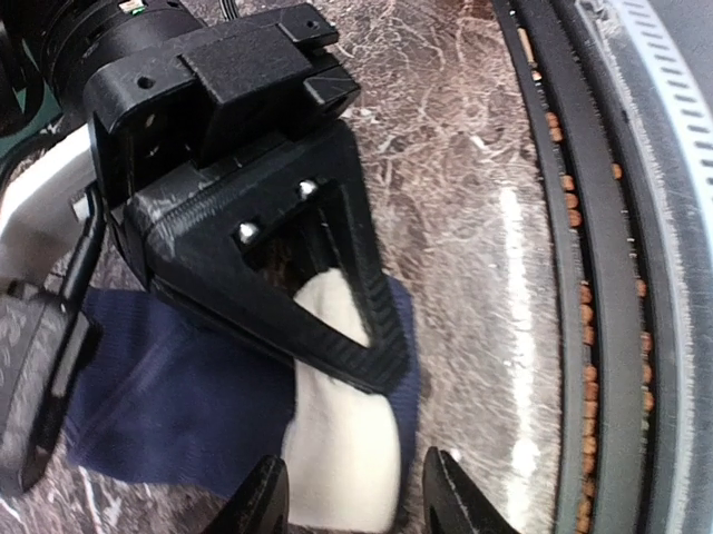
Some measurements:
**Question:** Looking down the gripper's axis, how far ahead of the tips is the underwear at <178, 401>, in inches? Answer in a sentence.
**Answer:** Measured along the approach axis, the fingertips are short of the underwear at <178, 401> by 1.9 in.

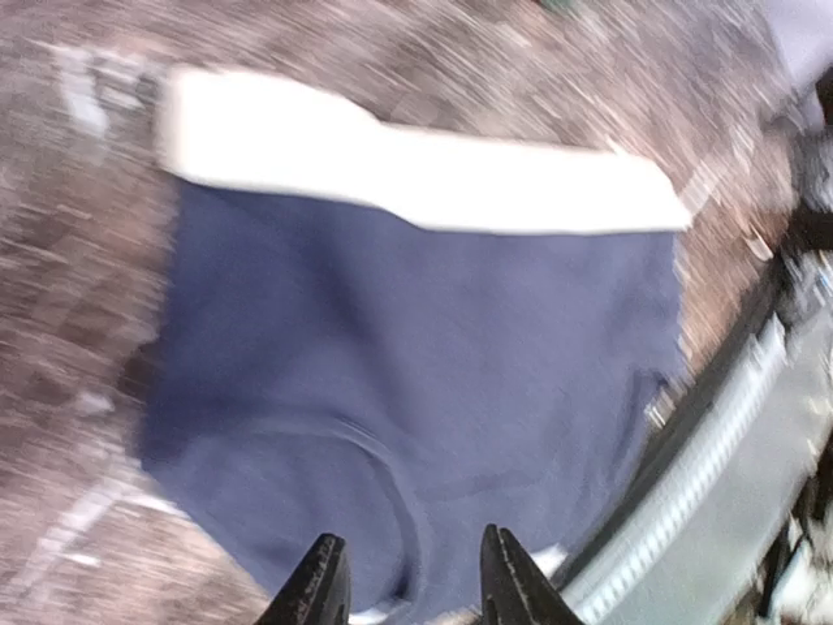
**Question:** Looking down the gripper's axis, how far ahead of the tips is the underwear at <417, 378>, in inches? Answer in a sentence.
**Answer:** Measured along the approach axis, the fingertips are short of the underwear at <417, 378> by 3.5 in.

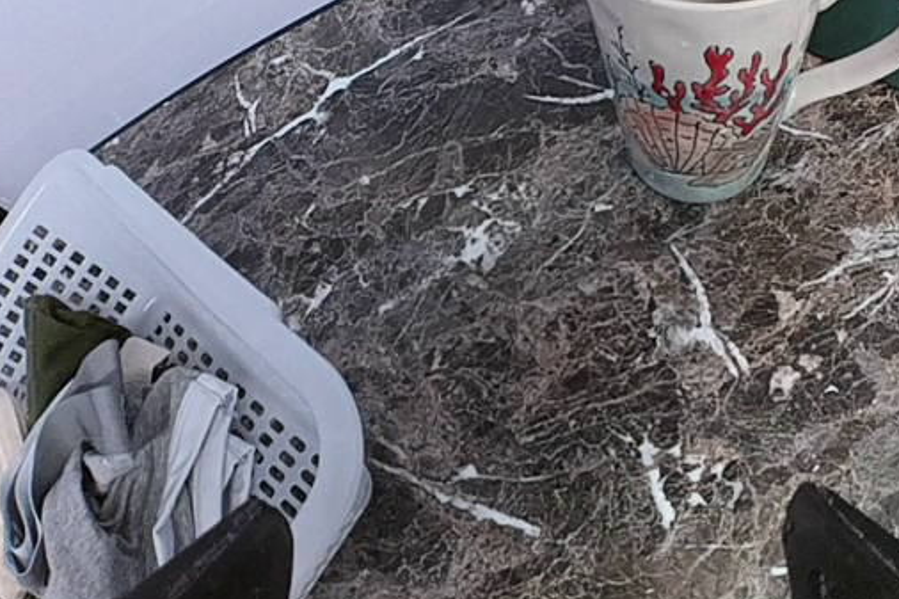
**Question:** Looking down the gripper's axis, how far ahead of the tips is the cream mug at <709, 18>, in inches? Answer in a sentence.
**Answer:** Measured along the approach axis, the fingertips are short of the cream mug at <709, 18> by 4.7 in.

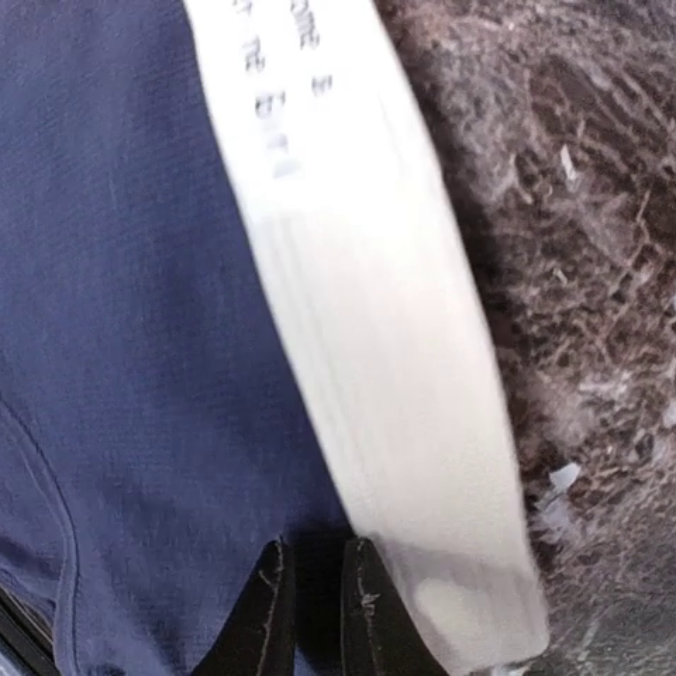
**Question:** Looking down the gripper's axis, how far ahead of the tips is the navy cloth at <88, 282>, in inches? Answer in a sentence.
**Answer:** Measured along the approach axis, the fingertips are short of the navy cloth at <88, 282> by 1.4 in.

